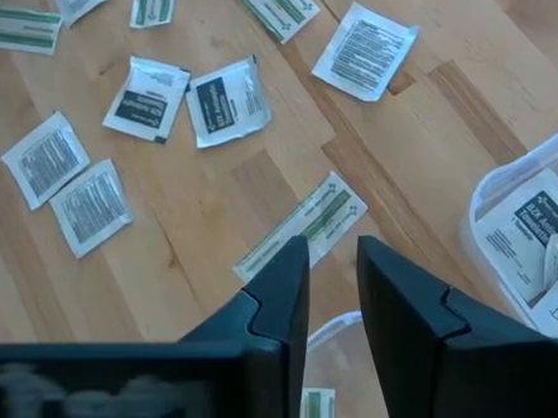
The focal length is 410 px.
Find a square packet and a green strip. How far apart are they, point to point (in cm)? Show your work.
Square packet: at (143, 110), depth ≈ 29.1 cm
Green strip: at (283, 3), depth ≈ 28.7 cm
Difference in the image plane ≈ 12.4 cm
Depth difference = 29.1 − 28.7 = 0.4 cm
Total distance = √(difference in the image plane² + depth difference²) = √(12.4² + 0.4²) = 12.4 cm
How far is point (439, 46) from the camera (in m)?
0.262
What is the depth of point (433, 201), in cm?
24.6
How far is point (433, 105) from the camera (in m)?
0.256
